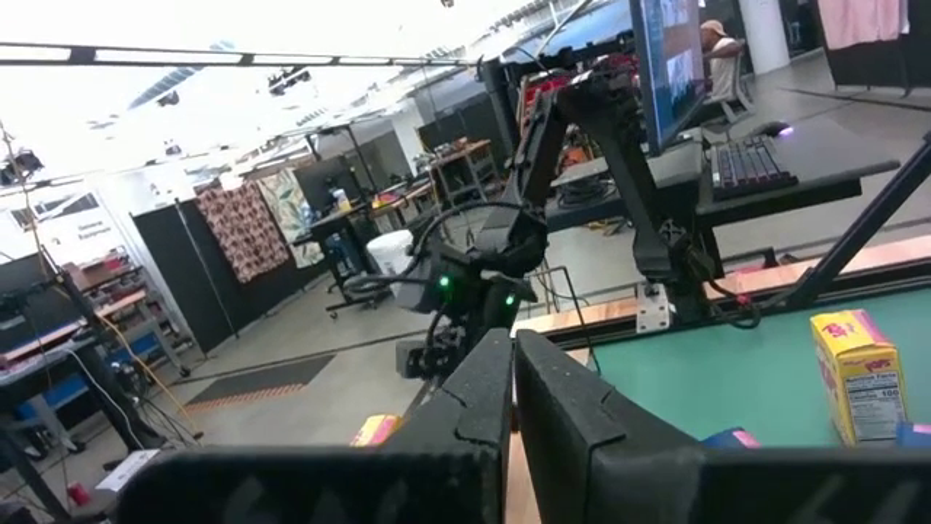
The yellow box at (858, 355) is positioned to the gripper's right.
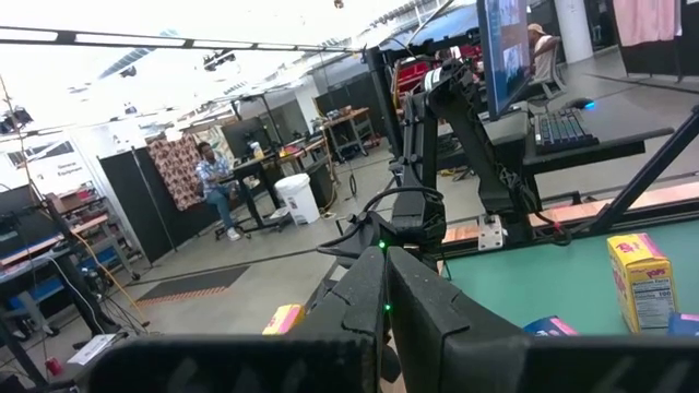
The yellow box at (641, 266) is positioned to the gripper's right.
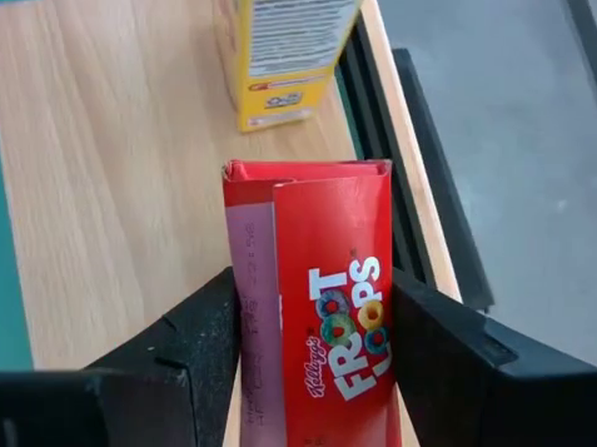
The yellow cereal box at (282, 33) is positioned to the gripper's left.
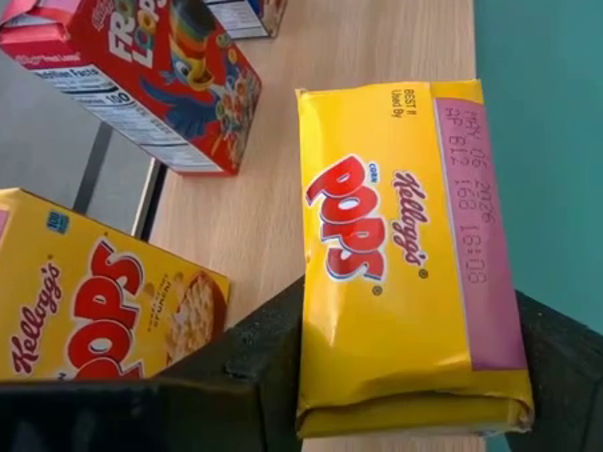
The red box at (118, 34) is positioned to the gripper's left.
